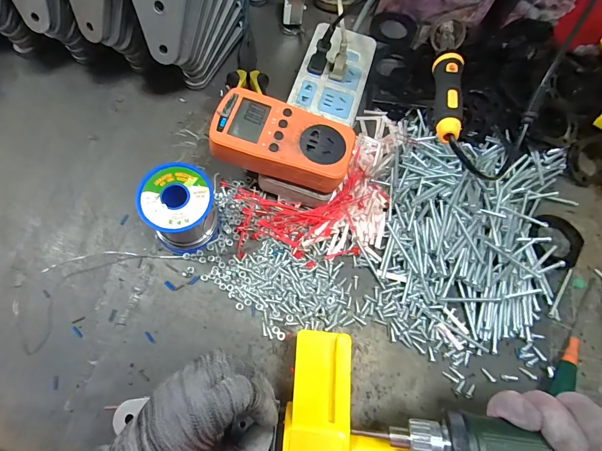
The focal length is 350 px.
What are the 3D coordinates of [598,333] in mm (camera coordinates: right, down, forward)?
(280, 103, 364)

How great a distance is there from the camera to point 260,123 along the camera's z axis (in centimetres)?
31.4

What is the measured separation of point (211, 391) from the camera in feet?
0.710

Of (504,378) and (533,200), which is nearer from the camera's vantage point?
(504,378)

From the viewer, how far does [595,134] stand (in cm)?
42.4

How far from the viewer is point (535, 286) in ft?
1.203

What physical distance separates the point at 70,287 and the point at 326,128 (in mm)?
289

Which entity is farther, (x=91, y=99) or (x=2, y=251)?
(x=91, y=99)

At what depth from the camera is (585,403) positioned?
236 mm

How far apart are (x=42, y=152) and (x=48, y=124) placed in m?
0.039

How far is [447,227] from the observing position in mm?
356

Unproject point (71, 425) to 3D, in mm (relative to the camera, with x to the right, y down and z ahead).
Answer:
(-196, 170, 274)

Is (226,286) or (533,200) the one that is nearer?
(226,286)

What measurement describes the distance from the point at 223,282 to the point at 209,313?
0.032 m

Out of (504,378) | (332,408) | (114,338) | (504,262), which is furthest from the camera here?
(504,262)

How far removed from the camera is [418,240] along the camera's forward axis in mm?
353

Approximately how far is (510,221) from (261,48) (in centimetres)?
35.3

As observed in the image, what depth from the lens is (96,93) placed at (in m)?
0.393

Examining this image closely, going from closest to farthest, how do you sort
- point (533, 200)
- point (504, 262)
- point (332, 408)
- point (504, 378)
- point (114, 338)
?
1. point (332, 408)
2. point (114, 338)
3. point (504, 378)
4. point (504, 262)
5. point (533, 200)

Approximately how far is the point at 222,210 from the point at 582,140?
407 mm

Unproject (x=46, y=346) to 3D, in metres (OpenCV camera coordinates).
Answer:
(-0.232, 0.111, 0.290)

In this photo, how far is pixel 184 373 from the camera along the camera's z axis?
0.237 m

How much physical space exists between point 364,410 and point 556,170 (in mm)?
337
